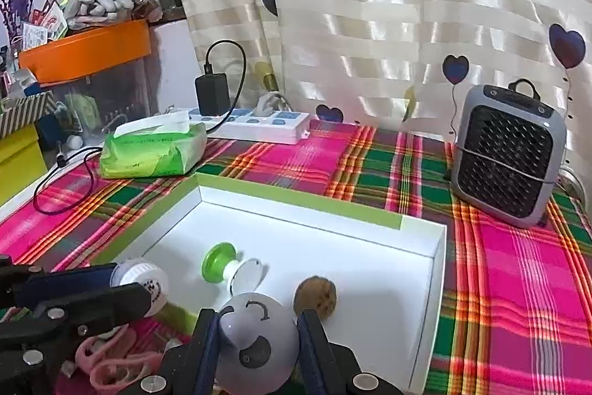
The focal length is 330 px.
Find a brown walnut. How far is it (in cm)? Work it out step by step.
Position in the image: (316, 295)
Edge pixels: (295, 291), (336, 302)
Apparent span = √((336 - 295)² + (302 - 291)²) = 42 px
Actual span ≈ 2.8 cm
Depth = focal length × actual span / apparent span = 330 × 2.8 / 42 = 22.0 cm
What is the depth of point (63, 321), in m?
0.106
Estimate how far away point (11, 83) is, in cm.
52.6
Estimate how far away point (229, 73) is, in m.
0.541
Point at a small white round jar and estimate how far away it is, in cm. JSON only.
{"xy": [144, 280], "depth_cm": 15.1}
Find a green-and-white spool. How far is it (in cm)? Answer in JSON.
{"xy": [226, 263], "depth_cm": 23.8}
